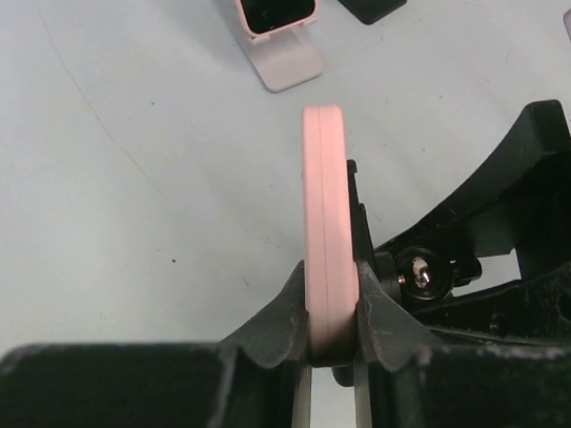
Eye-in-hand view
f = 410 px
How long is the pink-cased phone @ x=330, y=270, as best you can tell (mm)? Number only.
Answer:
71
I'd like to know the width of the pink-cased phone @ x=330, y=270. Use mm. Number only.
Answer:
12
